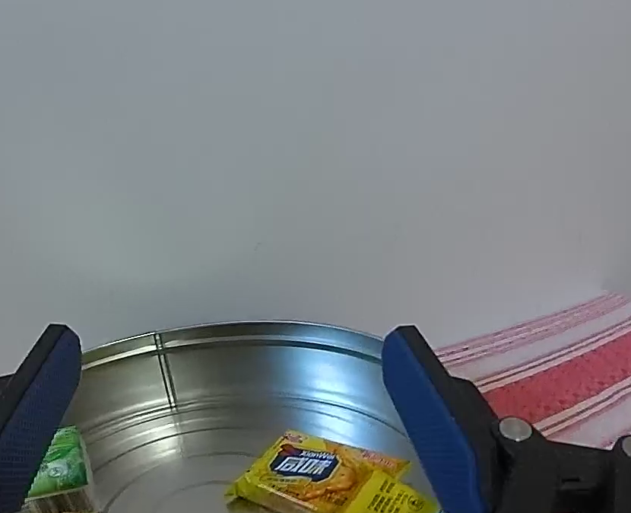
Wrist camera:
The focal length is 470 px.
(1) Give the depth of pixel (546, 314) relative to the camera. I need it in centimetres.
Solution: 48.2 centimetres
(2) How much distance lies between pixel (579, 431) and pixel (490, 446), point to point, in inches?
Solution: 11.3 inches
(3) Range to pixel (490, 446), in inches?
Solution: 3.0 inches
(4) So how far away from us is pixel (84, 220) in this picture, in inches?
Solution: 13.2 inches
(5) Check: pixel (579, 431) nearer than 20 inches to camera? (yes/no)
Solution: yes
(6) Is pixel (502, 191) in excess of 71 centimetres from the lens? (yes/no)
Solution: no
